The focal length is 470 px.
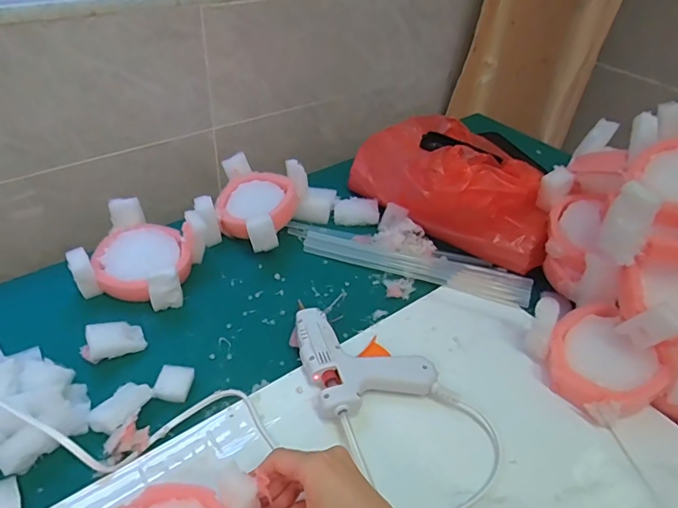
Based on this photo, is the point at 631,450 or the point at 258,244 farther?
the point at 258,244

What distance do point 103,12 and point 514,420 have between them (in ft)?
2.011

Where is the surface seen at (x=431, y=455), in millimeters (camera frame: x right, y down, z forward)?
(77, 167, 389)

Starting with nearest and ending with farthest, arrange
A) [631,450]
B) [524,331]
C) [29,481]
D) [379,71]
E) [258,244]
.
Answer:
[29,481]
[631,450]
[524,331]
[258,244]
[379,71]

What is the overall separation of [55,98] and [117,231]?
6.99 inches

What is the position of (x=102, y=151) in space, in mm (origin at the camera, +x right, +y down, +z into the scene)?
(-317, -137, 631)

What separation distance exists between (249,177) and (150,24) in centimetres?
22.0

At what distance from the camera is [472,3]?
2.950ft

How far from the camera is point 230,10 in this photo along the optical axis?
0.625 metres

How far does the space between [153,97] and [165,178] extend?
0.402 ft

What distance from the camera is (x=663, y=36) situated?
1056mm

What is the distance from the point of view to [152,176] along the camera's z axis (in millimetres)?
691

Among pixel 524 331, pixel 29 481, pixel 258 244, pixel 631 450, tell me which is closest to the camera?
pixel 29 481

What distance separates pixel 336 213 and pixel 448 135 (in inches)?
7.57

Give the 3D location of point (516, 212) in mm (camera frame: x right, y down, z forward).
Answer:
(210, -49, 557)

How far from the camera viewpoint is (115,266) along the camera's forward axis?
50.6cm

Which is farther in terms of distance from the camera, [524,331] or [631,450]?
[524,331]

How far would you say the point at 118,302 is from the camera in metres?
0.498

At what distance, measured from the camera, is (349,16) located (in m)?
0.762

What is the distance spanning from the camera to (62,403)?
15.04 inches

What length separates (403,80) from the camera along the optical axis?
3.038ft

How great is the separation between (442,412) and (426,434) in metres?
0.028

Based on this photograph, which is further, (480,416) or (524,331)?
(524,331)
